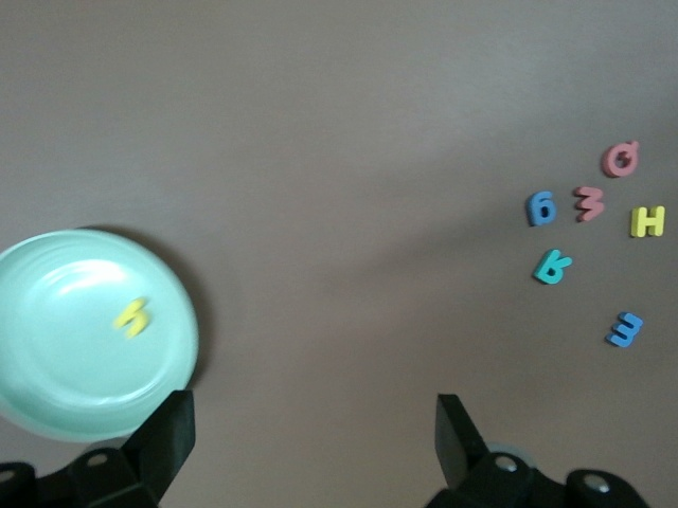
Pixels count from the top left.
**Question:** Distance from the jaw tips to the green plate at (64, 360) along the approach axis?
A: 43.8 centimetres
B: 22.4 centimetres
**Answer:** B

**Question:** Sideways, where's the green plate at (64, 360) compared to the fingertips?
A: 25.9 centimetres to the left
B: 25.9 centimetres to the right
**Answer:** A

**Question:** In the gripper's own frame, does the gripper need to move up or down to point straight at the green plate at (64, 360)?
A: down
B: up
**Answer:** A

